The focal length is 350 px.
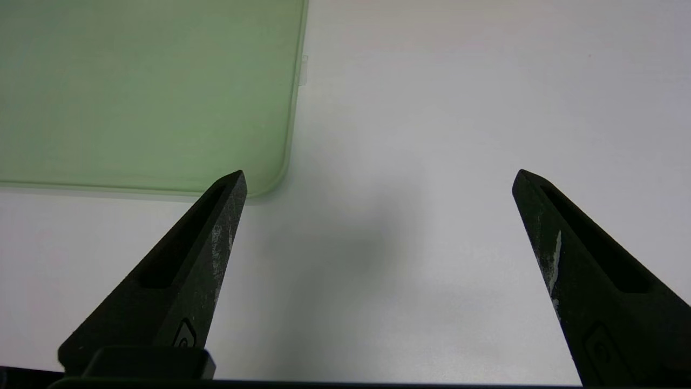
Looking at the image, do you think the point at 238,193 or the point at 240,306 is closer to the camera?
the point at 238,193

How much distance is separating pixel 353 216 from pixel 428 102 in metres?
0.118

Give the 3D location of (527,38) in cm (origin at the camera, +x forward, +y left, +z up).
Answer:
(30.8, -15.9, 14.0)

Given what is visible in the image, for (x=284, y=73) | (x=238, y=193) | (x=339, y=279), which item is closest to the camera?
(x=238, y=193)

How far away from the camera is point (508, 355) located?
0.248 m

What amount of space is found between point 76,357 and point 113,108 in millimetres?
335

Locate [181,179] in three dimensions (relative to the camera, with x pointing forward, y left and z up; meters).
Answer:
(0.300, 0.144, 0.015)

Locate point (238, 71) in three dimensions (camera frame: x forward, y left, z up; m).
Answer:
(0.322, 0.101, 0.116)

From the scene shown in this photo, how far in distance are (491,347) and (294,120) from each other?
23.7cm

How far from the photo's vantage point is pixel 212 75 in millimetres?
323

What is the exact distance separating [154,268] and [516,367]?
0.255 metres

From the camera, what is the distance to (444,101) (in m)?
0.300

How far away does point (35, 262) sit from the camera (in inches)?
11.58

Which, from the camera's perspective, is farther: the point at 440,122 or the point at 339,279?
the point at 440,122

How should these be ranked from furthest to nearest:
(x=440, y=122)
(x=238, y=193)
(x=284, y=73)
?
(x=284, y=73) → (x=440, y=122) → (x=238, y=193)

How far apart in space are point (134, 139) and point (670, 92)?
1.506ft

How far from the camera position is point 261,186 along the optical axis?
29.2 cm

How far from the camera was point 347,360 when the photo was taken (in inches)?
10.06

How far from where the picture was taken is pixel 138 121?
0.318m

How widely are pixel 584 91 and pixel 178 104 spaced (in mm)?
355

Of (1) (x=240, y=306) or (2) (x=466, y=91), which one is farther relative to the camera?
(2) (x=466, y=91)

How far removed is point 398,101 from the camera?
30.3cm

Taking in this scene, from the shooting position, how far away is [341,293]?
268 millimetres
